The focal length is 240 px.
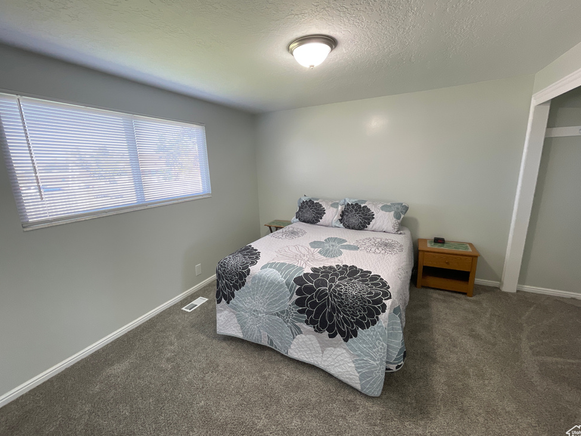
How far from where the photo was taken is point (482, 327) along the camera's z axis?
2069mm

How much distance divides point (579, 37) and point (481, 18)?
85cm

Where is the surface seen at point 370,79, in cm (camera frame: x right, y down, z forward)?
(75, -129, 225)

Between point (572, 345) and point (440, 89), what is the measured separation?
2.55m

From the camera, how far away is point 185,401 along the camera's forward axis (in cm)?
147

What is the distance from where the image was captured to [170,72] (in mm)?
1913

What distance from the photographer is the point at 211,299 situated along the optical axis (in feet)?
8.73

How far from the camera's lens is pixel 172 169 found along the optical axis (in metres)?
2.51

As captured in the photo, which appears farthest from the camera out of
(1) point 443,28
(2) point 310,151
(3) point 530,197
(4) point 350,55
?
(2) point 310,151

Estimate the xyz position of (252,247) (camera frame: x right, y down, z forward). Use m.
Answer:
(-0.37, 0.29, 2.25)

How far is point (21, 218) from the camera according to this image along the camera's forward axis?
1.53m

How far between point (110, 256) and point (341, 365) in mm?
2031

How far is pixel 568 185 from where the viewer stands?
2319 mm

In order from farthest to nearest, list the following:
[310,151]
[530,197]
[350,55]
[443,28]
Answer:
[310,151] → [530,197] → [350,55] → [443,28]

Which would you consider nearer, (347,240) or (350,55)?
(350,55)

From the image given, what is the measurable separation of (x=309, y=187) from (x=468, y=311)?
2319 millimetres

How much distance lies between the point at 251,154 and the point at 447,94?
2.56 metres

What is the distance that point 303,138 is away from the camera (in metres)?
3.41

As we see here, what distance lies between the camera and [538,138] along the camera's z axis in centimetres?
227

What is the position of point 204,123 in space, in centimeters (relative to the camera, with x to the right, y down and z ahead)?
(-102, -112, 281)

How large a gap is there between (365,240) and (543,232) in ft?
5.95

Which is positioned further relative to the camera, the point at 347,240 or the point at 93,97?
the point at 347,240
